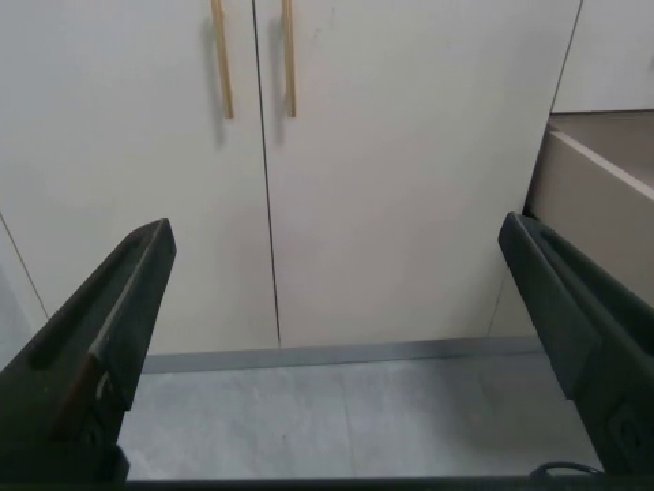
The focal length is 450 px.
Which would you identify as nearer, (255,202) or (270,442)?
(255,202)

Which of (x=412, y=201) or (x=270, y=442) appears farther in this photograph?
(x=270, y=442)

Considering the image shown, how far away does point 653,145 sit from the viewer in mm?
758

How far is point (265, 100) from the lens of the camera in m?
0.583

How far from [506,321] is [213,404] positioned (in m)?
0.625

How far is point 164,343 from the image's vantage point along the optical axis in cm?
82.4

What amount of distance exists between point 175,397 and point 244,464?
0.704 ft

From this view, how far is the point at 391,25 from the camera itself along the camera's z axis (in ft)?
1.808

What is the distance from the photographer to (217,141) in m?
0.607

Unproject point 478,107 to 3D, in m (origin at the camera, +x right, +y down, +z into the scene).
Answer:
(0.211, -0.193, 0.630)

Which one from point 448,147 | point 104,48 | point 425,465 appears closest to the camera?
point 104,48

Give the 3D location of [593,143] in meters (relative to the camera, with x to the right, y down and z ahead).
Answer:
(0.423, -0.161, 0.722)

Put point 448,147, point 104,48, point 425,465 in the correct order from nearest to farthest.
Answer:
1. point 104,48
2. point 448,147
3. point 425,465

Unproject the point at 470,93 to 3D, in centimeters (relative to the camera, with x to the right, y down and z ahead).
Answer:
(19.5, -20.8, 61.6)

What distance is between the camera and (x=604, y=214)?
59.3 cm

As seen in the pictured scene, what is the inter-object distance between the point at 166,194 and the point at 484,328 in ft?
2.149

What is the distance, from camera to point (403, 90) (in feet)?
1.975

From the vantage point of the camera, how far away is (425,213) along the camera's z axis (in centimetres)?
72.4

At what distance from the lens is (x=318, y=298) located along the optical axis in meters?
0.806

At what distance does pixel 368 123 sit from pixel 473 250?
1.018ft

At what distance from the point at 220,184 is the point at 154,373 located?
53.1 centimetres

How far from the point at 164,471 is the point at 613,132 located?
3.192 ft

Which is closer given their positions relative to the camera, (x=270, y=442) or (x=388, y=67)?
(x=388, y=67)
